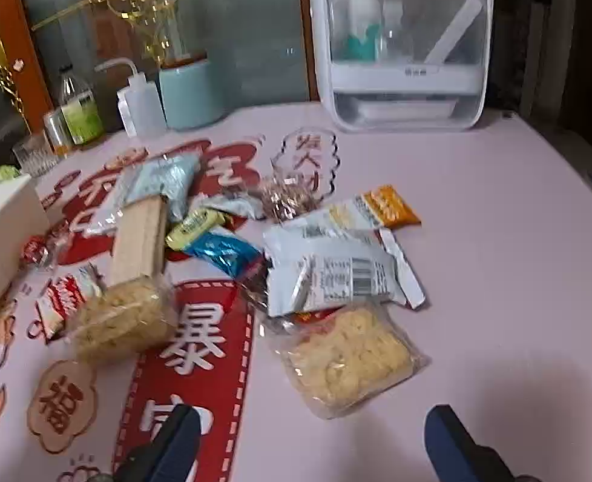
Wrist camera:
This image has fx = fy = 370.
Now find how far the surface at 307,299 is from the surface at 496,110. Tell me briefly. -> Looks like 61.1 cm.
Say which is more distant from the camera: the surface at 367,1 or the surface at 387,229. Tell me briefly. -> The surface at 367,1 sits farther back.
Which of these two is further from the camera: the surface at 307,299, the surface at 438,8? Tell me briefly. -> The surface at 438,8 lies farther out.
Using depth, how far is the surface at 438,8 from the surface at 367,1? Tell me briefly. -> Around 10.0 cm.
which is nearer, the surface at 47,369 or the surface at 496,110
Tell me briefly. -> The surface at 47,369 sits closer.
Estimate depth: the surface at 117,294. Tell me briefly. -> 28.3 cm from the camera.
